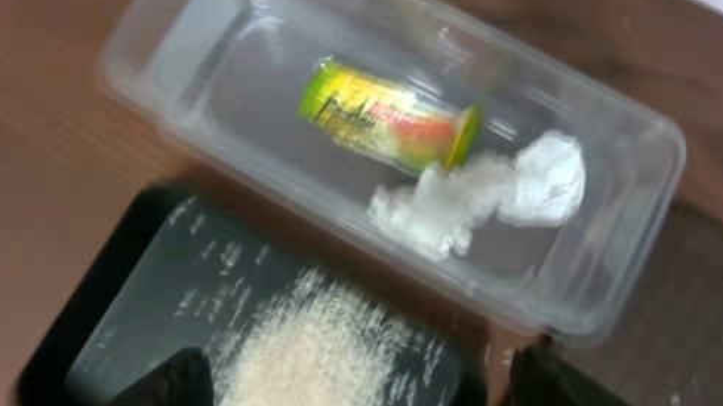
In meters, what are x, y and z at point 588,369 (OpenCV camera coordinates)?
(0.165, 0.121, 0.349)

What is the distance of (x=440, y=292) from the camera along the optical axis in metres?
0.36

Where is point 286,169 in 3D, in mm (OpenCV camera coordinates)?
(-57, -26, 369)

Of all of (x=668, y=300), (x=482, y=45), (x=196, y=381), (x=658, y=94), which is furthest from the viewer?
(x=658, y=94)

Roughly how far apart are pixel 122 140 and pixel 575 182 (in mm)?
342

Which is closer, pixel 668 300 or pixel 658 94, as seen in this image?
pixel 668 300

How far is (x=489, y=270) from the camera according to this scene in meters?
0.35

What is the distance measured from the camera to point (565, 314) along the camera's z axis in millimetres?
260

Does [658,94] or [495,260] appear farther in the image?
[658,94]

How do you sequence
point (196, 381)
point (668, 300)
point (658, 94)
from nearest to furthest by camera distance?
point (196, 381) → point (668, 300) → point (658, 94)

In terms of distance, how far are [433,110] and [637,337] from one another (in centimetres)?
22.5

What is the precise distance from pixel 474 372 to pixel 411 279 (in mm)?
81

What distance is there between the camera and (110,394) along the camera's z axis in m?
0.35

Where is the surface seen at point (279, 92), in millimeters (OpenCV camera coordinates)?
(-65, -88, 381)

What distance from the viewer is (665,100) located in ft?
1.25

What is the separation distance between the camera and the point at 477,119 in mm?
362

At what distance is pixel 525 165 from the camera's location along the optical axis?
0.34m

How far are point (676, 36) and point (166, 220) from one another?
0.43 m

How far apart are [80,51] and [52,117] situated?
0.06 metres

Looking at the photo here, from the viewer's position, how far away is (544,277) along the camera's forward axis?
35.2cm

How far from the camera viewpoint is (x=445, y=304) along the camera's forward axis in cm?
35.6

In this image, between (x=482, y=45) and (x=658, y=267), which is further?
(x=658, y=267)

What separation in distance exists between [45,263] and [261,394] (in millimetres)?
195
